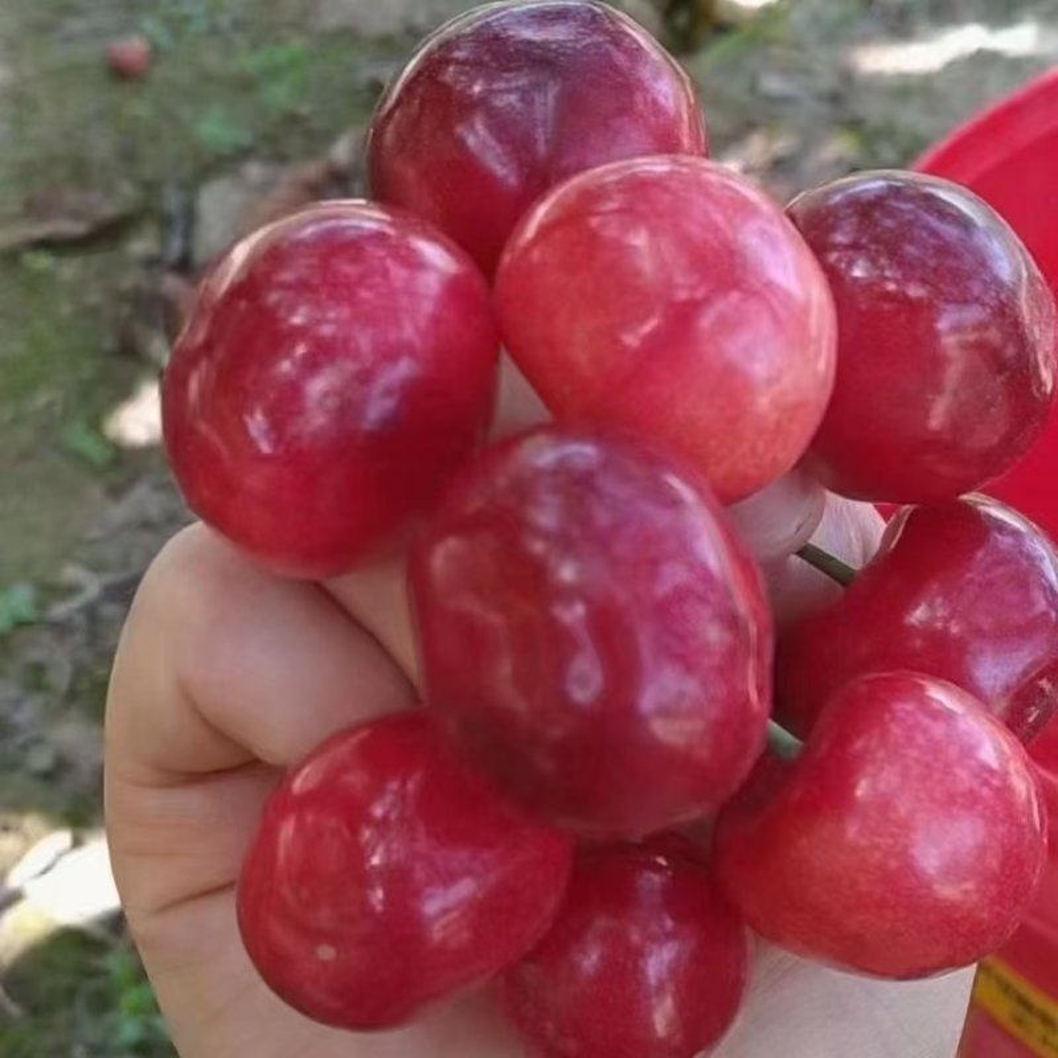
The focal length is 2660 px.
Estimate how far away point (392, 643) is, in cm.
24.0
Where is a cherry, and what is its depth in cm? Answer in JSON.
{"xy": [593, 634], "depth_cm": 17.9}
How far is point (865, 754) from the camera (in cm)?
20.3
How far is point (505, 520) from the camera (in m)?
0.180
